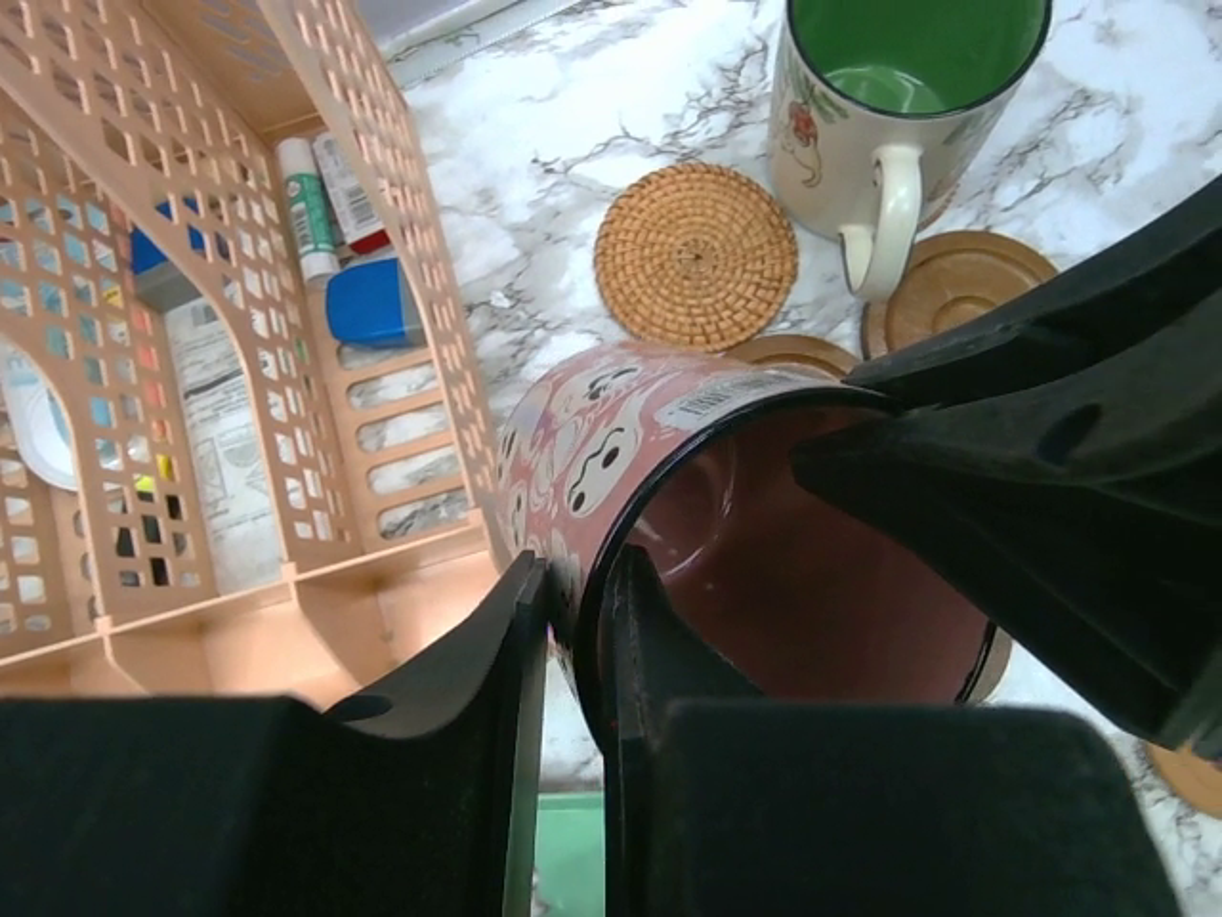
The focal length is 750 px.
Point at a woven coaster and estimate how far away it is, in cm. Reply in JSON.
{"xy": [697, 249], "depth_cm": 40.1}
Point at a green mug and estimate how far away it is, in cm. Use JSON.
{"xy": [892, 90], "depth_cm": 39.5}
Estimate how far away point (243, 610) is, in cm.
34.7
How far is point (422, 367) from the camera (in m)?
0.403
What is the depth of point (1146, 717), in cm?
11.2
